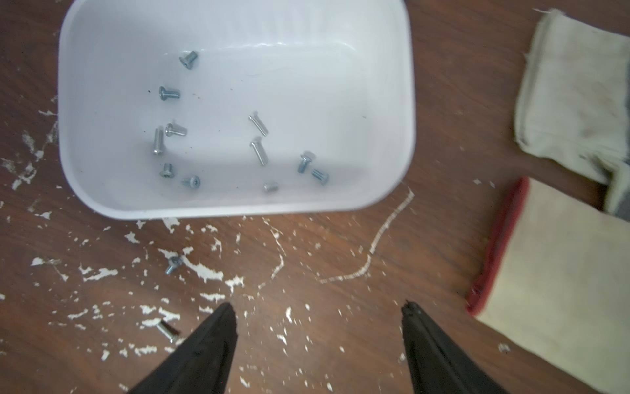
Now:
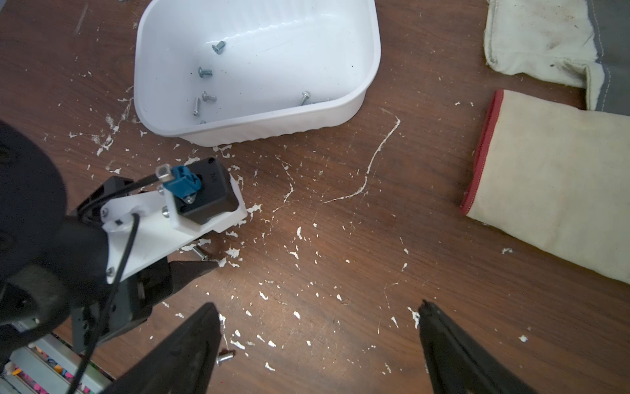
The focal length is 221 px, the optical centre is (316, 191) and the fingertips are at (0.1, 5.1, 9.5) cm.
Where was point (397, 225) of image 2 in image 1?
[398, 314]
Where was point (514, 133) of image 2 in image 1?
[534, 234]
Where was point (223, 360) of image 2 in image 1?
out of view
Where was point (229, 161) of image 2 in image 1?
[204, 219]
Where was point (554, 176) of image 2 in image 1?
[565, 285]
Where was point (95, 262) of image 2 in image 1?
out of view
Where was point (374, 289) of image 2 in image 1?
[368, 379]
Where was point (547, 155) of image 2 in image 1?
[562, 261]
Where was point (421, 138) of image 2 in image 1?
[433, 217]
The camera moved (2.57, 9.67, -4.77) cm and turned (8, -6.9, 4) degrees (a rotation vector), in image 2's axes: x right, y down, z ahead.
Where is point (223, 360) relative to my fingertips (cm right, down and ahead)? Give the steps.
In image 1: out of view, so can't triangulate
Estimated depth: about 23.1 cm
Right of the camera: about -9.8 cm
Down from the camera: about 16.5 cm
Offset = (right, down, depth) - fingertips = (-9.8, 16.5, 23.1) - (0.1, 5.1, 9.5) = (-9.9, 11.4, 13.6) cm
Between the fingers? no
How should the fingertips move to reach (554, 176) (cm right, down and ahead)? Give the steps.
In image 1: (565, 285)
Lens distortion: small
With the camera's turn undone = (565, 285) rotated by (-8, 6.9, -4) degrees = (669, 321)
Parallax in y = 321 - 176 = 145 px
Pixels from centre = 321 - 191 = 130 px
Depth = (focal length * move down - pixels from centre * move ahead) / parallax = (221 * 9.67 - 130 * (-4.77)) / 145 = (2137.07 - (-620.1)) / 145 = 2757.17 / 145 = 19.0 cm
Right of the camera = (x - centre x) * depth / focal length = (554 - 316) * 19.0 / 221 = 20.5 cm
Down from the camera = (y - centre y) * depth / focal length = (176 - 191) * 19.0 / 221 = -1.3 cm
Offset = (right, down, depth) - fingertips = (20.5, -1.3, 19.0) - (0.1, 5.1, 9.5) = (20.4, -6.4, 9.5) cm
Between the fingers? no
